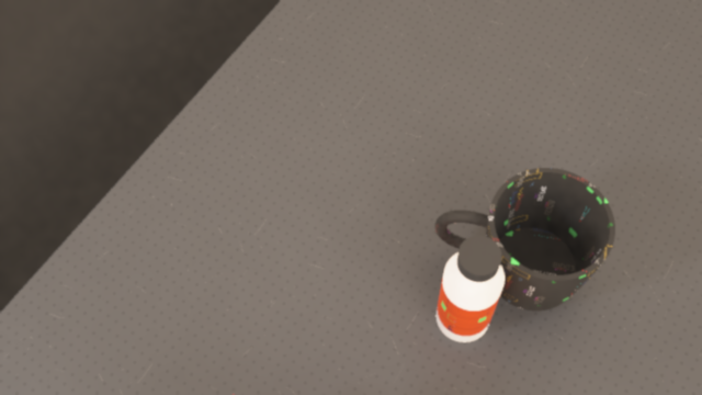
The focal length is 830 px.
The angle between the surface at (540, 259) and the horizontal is 0 deg.
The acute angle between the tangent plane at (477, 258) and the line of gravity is 90 deg.
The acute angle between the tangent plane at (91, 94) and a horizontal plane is 90 deg.
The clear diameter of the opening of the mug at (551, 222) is 8.6 cm.
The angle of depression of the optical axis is 62 deg.
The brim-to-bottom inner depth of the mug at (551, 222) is 8.4 cm.
